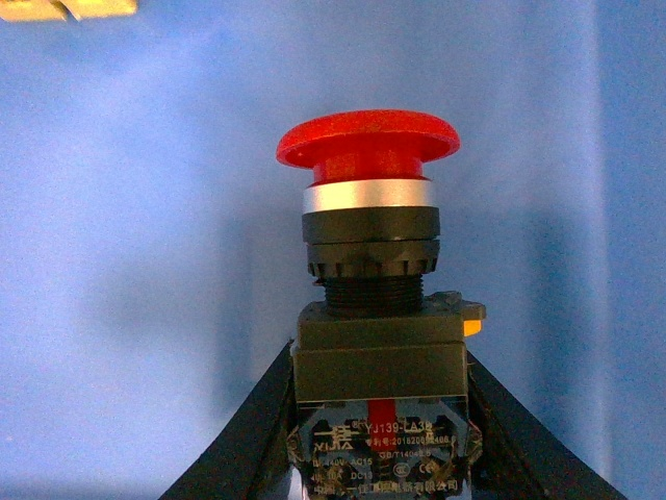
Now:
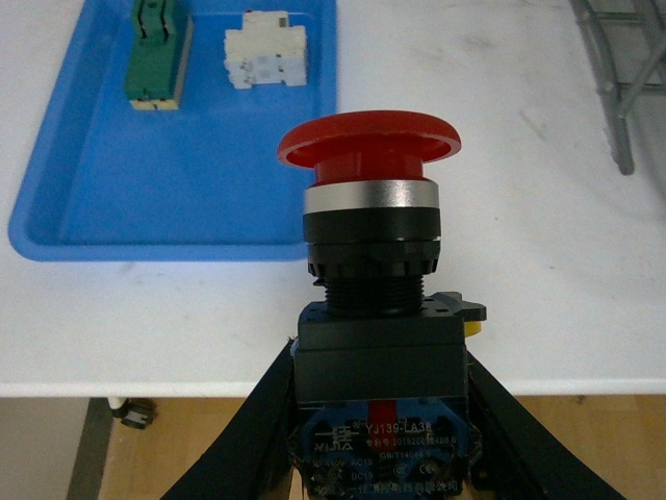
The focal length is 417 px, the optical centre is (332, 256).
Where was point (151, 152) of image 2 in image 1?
out of view
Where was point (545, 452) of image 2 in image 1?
on the gripper
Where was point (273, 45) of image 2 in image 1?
out of view
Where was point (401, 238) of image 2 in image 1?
moved
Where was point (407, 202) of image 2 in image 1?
moved
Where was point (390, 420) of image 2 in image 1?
moved
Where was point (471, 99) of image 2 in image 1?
out of view
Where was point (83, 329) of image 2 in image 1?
out of view
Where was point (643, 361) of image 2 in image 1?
out of view
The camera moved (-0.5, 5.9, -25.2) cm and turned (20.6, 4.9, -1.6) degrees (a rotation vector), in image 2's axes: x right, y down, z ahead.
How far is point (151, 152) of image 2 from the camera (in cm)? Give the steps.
Match in image 1: out of view, so can't triangulate
Depth by eye ≈ 39.1 cm
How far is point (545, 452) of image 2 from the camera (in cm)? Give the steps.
Match in image 1: it moves with the camera, so can't triangulate
Depth by eye ≈ 6.6 cm
